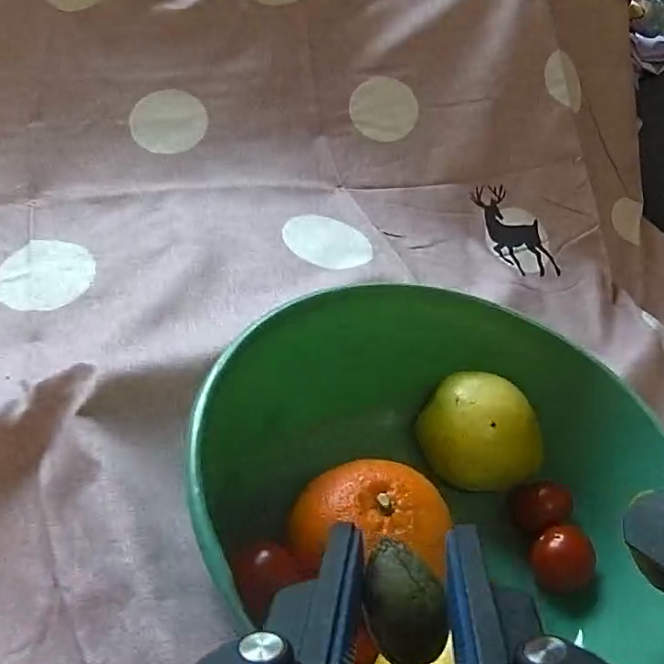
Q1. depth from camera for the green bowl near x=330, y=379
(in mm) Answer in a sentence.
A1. The green bowl near x=330, y=379 sits 244 millimetres from the camera.

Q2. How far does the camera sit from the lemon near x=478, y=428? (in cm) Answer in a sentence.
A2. Looking through the camera, the lemon near x=478, y=428 is about 23.5 centimetres away.

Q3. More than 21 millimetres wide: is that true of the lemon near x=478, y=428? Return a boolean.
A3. true

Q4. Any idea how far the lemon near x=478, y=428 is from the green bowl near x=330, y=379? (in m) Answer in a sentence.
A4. Measured point to point, the lemon near x=478, y=428 and the green bowl near x=330, y=379 are 0.068 metres apart.

